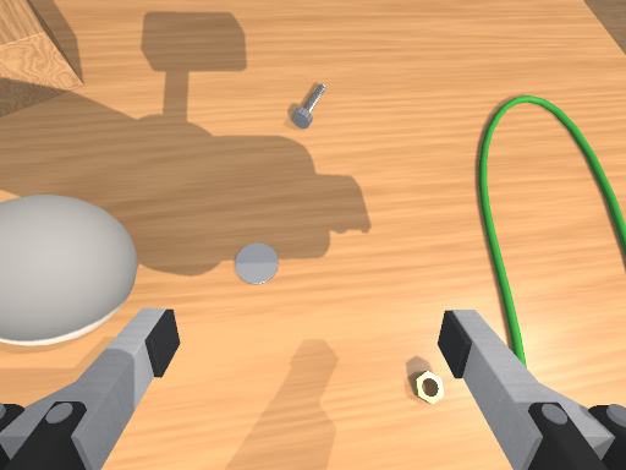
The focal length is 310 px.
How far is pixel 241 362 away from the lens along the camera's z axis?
0.525 feet

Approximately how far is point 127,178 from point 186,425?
0.497 ft

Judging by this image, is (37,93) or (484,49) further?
(484,49)

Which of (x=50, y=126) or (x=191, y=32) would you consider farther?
(x=191, y=32)

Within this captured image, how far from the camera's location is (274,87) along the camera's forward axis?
0.794 ft

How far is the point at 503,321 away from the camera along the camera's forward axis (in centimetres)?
17.7

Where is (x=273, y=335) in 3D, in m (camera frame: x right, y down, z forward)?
(-0.021, 0.054, 0.166)

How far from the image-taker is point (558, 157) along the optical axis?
229 mm

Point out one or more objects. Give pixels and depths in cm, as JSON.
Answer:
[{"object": "ball", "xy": [60, 268], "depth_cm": 11.7}, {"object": "bolt", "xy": [303, 114], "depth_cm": 21.4}, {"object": "coin", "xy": [256, 263], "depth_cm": 18.0}, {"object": "block", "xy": [29, 59], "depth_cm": 20.1}, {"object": "nut", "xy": [435, 383], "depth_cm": 15.7}]

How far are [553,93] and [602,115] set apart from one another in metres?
0.041

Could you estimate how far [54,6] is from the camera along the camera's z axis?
0.267m

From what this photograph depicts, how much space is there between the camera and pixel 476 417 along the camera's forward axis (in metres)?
0.156

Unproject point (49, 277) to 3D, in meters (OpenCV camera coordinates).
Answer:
(-0.098, 0.016, 0.115)

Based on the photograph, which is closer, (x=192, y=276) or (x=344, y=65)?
(x=192, y=276)

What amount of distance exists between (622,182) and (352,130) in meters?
0.198

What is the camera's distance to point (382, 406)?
0.155 meters

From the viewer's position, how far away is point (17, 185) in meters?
0.195

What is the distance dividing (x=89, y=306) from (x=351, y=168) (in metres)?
0.166
